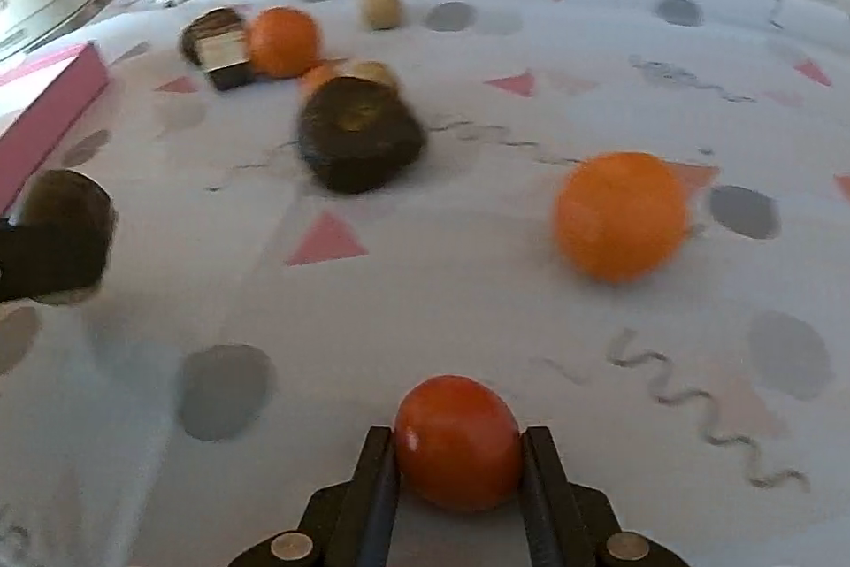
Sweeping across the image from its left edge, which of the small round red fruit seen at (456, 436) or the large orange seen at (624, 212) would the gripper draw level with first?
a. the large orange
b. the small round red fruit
b
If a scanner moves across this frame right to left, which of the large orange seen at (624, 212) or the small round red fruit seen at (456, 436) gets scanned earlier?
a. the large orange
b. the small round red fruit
a
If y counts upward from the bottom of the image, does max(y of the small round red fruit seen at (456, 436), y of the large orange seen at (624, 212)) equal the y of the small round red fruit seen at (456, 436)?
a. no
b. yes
a
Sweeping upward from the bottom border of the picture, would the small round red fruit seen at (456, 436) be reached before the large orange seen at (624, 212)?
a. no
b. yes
b
